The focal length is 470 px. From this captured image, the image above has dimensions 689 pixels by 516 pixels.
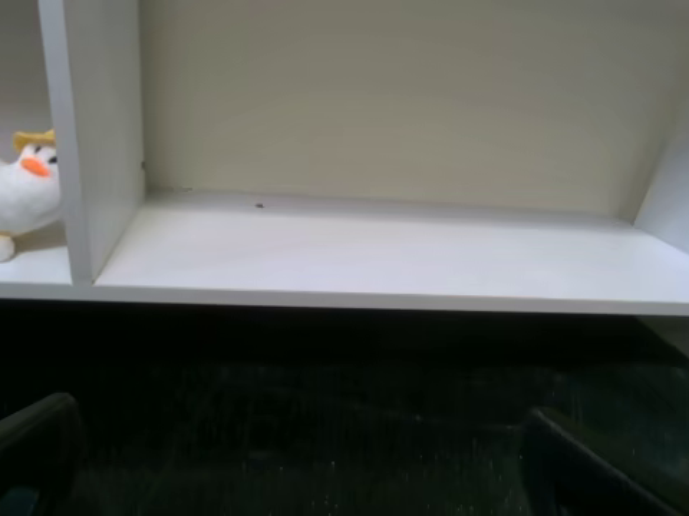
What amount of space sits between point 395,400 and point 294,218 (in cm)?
18.3

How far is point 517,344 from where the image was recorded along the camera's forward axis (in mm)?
465

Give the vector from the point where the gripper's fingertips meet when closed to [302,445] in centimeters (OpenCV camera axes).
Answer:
(-2.1, 9.6, 21.8)

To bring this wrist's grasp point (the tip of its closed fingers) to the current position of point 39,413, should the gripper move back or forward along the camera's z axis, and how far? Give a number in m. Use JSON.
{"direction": "back", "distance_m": 0.020}

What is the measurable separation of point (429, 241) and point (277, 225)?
5.34 inches

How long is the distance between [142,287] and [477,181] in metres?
0.372

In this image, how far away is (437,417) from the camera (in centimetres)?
35.9

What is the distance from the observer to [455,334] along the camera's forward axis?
18.36 inches

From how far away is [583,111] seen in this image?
50.6 cm

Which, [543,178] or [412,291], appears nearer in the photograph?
[412,291]

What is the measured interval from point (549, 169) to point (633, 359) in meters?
0.210

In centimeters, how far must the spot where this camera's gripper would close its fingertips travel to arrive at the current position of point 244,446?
23.8

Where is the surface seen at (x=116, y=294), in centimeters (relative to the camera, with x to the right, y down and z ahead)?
(-14.7, 2.4, 29.2)

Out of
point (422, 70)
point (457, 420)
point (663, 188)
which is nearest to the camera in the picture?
point (457, 420)

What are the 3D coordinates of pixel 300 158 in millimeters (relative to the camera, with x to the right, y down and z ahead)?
(-45, -102, 479)

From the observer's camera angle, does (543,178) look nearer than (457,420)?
No

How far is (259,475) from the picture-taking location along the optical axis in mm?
289

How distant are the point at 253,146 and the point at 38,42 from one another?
0.201 m

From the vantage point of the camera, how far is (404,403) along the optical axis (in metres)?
0.369

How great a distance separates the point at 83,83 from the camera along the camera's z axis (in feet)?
0.907

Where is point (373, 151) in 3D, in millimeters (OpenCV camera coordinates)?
(29, -110, 488)

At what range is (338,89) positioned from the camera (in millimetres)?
454

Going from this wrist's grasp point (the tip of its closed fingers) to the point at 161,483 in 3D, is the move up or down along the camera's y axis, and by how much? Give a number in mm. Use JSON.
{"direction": "down", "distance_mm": 105}

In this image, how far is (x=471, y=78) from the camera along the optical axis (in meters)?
0.471

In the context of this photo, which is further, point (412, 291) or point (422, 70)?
point (422, 70)

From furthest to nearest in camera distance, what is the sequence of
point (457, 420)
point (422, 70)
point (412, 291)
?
point (422, 70), point (457, 420), point (412, 291)

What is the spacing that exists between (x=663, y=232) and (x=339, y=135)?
35.7cm
